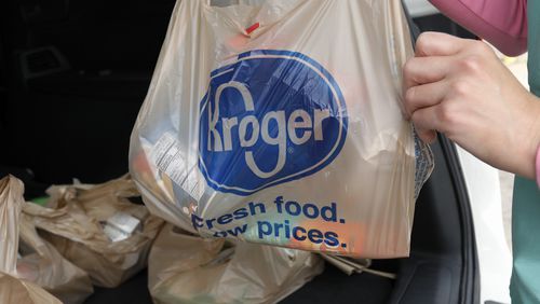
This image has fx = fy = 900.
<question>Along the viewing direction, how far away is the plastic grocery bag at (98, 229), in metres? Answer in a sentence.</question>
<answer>The plastic grocery bag at (98, 229) lies at roughly 1.727 metres from the camera.</answer>
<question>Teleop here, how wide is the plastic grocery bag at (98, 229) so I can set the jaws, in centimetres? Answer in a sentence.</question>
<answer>The width of the plastic grocery bag at (98, 229) is 25.0 centimetres.</answer>
